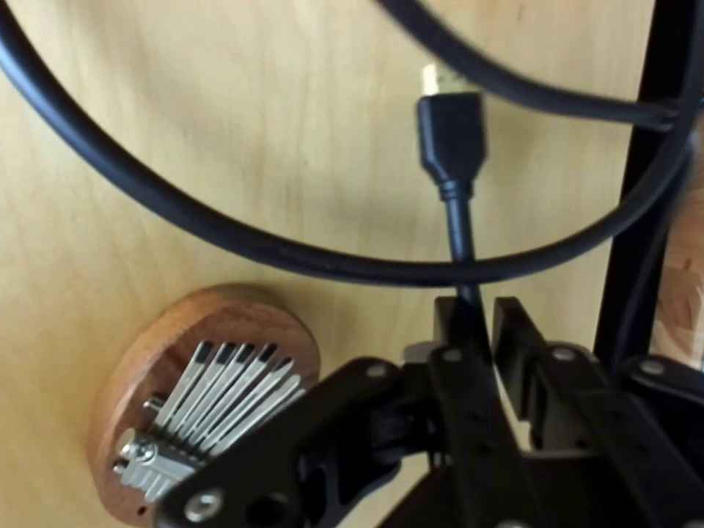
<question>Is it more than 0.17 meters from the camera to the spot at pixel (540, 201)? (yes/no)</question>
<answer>Yes</answer>
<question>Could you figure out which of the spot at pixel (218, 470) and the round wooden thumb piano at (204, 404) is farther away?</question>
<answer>The round wooden thumb piano at (204, 404)</answer>
